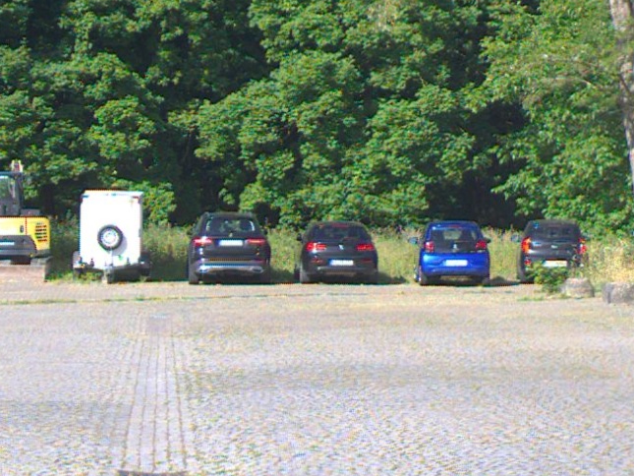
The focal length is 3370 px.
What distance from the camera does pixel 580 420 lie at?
2468cm

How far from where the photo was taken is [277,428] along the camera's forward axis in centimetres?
2511

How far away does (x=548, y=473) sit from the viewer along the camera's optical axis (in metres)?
20.0

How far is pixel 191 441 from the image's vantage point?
79.6 feet

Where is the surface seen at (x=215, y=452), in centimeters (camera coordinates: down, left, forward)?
(146, 69, 2301)

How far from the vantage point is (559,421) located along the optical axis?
2448cm

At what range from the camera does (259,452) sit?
22.8m

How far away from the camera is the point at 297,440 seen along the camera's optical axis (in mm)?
24079

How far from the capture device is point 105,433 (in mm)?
24988

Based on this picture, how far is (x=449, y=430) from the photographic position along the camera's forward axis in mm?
24309
